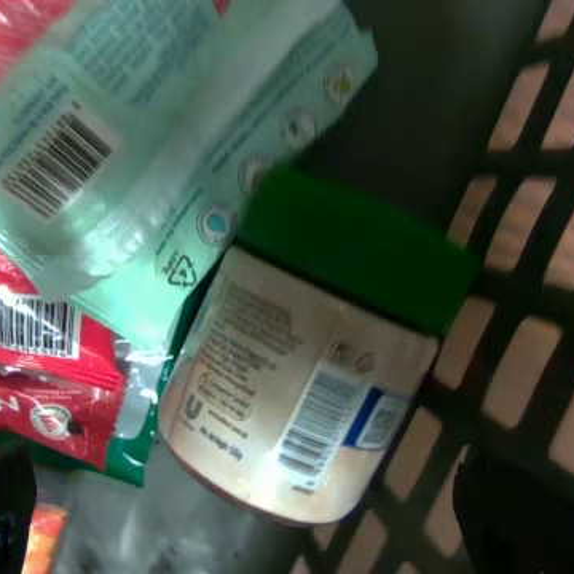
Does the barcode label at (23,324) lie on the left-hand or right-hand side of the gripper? Left
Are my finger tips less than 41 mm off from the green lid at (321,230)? No
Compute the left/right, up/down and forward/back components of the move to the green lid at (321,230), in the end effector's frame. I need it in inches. 0.8 in right, 1.1 in up, 2.1 in forward
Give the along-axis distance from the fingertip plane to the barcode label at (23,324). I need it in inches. Approximately 2.4 in
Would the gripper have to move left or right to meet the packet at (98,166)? Left
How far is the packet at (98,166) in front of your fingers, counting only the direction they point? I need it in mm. Approximately 63 mm
